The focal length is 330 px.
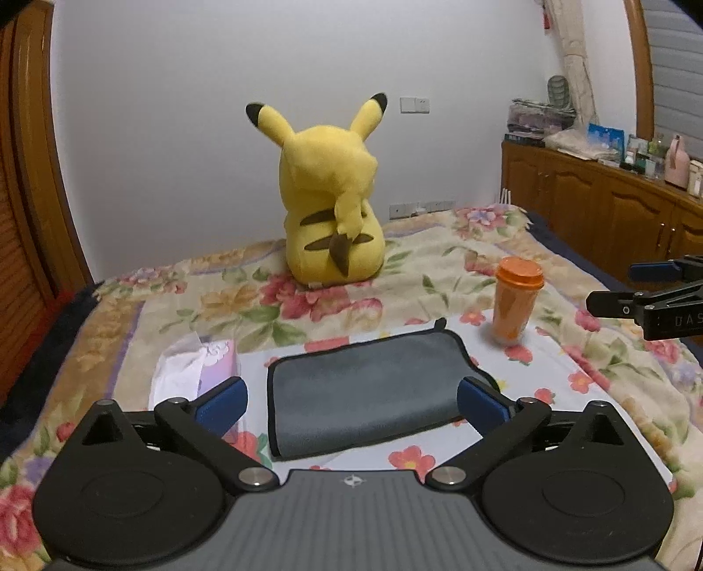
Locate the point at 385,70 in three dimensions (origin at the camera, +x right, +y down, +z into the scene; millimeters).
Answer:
(158, -1206, 1372)

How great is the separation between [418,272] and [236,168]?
1174mm

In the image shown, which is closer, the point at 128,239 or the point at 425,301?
the point at 425,301

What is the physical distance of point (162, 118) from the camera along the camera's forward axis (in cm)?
121.0

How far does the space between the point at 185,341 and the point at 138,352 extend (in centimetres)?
23.6

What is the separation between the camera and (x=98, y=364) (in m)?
0.49

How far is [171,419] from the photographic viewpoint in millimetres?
79

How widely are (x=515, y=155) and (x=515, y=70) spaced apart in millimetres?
585

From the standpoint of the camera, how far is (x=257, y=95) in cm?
130.0

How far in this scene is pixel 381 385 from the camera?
43.9 centimetres

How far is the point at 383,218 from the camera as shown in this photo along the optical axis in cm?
181.0

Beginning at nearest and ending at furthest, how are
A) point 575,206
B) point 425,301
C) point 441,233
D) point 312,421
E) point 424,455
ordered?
point 424,455, point 312,421, point 425,301, point 441,233, point 575,206

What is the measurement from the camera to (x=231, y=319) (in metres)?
0.66

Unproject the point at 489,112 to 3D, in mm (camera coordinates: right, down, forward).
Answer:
(801, -1139, 1582)

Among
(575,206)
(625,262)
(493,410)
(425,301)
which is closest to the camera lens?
(493,410)

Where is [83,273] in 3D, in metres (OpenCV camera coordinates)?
(-1.520, -0.170, 1.354)

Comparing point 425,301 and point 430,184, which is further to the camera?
point 430,184

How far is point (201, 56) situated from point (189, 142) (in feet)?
1.51

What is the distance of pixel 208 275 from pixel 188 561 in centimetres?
89.9

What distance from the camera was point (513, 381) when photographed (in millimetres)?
439

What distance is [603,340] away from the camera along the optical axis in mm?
511

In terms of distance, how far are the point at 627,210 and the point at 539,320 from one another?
977 millimetres

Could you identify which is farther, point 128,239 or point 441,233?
point 128,239
